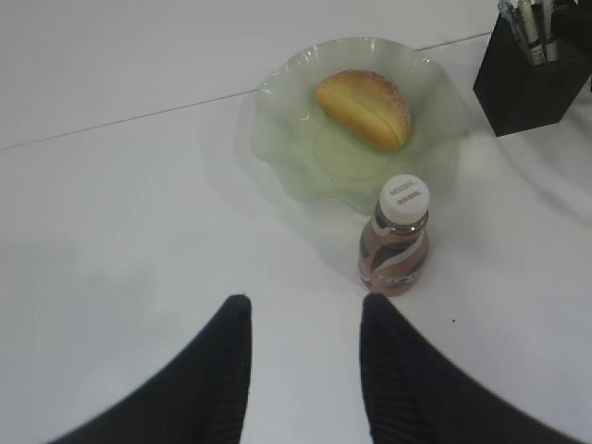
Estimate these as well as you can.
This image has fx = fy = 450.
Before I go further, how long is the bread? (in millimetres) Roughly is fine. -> 111 mm, roughly.
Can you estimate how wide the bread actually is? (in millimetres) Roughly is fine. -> Looks like 65 mm.
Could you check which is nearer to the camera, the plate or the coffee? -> The coffee is the nearer one.
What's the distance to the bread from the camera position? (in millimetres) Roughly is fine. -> I'd estimate 470 mm.
